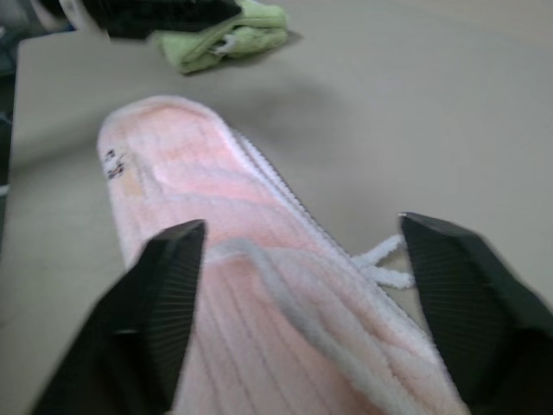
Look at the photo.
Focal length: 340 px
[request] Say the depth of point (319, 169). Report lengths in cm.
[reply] 26.5 centimeters.
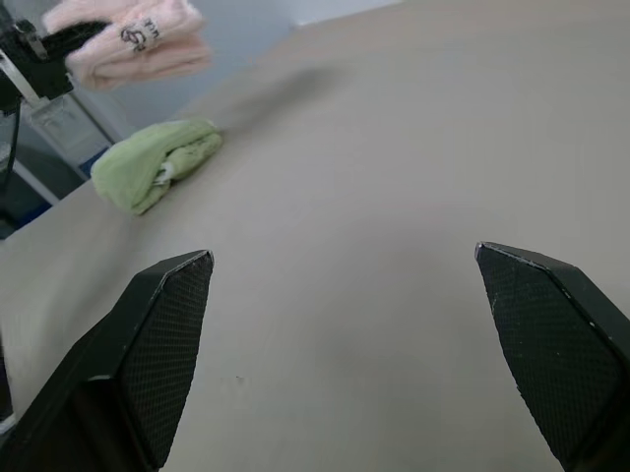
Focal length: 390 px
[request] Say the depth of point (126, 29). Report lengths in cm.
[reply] 40.5 centimeters.
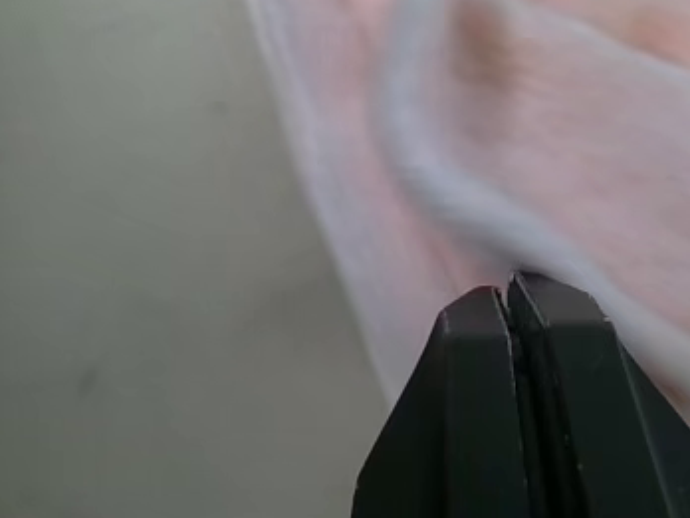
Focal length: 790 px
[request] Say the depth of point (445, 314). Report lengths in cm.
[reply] 8.1 centimeters.
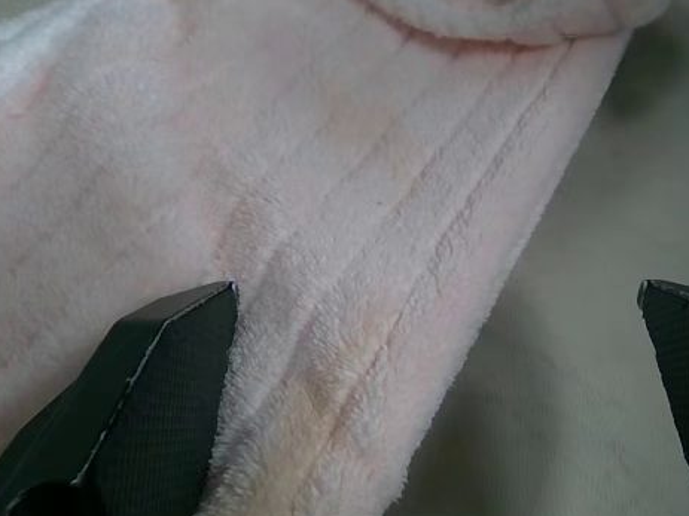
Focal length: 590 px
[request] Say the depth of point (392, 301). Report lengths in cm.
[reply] 10.1 centimeters.
